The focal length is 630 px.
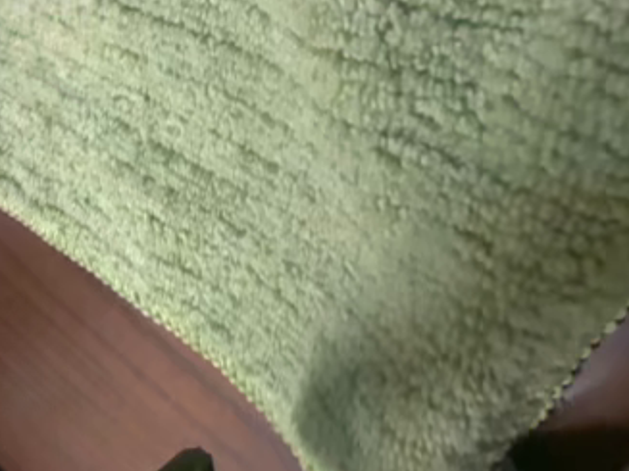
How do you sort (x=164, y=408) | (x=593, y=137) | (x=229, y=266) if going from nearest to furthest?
1. (x=593, y=137)
2. (x=229, y=266)
3. (x=164, y=408)

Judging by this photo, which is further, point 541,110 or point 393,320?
point 393,320

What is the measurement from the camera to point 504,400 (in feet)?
0.278

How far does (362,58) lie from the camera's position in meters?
0.083

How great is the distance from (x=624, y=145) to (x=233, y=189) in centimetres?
6.3

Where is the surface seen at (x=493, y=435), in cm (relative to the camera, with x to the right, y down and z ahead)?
(2.6, 2.9, 8.7)

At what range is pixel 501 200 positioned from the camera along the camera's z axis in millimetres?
77

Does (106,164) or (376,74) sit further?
(106,164)

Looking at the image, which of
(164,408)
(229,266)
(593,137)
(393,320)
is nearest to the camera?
(593,137)

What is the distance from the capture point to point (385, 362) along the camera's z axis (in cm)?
9.7

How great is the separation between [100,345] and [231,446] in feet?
0.154

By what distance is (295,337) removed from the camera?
0.362 feet

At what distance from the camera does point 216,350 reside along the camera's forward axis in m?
0.125

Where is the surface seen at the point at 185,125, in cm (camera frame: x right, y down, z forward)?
(-2.2, -1.9, 11.2)

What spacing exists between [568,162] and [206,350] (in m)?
0.082

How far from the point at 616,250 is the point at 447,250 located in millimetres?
22

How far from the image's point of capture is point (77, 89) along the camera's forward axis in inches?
5.04

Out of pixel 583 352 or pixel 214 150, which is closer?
pixel 583 352

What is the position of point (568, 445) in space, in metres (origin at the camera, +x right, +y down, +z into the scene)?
(0.036, 0.030, 0.085)

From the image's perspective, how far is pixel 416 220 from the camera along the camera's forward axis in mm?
85

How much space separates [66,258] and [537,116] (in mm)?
124

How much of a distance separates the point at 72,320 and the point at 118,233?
4.7 centimetres

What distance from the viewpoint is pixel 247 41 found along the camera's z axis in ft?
0.317
